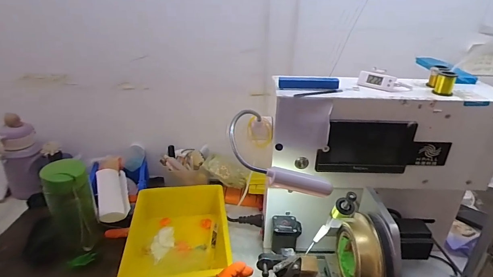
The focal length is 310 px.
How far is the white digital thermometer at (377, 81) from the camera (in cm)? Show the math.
Edges: (358, 76), (394, 84)
Physical span ≈ 5.5 cm
Span in the image = sqrt((394 - 358)^2 + (84 - 76)^2) = 37 px
Distance = focal length * physical span / span in the image = 310 * 5.5 / 37 = 46.1 cm
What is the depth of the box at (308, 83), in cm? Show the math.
Edges: (278, 83), (339, 83)
Physical span ≈ 8.9 cm
Span in the image = 339 - 278 = 61 px
Distance = focal length * physical span / span in the image = 310 * 8.9 / 61 = 45.2 cm
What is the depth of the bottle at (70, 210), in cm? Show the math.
Edges: (62, 159), (85, 251)
Physical span ≈ 17.2 cm
Span in the image = sqrt((85 - 62)^2 + (251 - 159)^2) = 95 px
Distance = focal length * physical span / span in the image = 310 * 17.2 / 95 = 56.1 cm
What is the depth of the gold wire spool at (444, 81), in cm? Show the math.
Edges: (448, 70), (441, 95)
Physical span ≈ 3.8 cm
Span in the image = sqrt((448 - 441)^2 + (95 - 70)^2) = 26 px
Distance = focal length * physical span / span in the image = 310 * 3.8 / 26 = 45.3 cm
